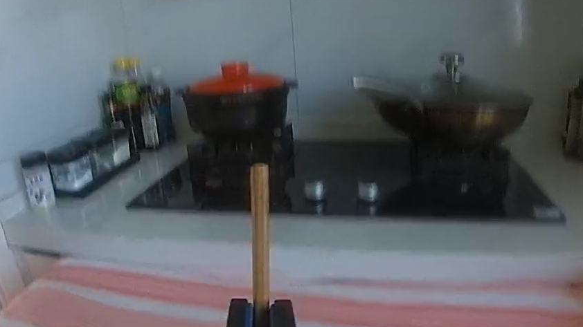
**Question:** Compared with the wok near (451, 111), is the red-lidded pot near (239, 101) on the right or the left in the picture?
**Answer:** left

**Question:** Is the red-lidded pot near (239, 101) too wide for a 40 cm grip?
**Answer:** no

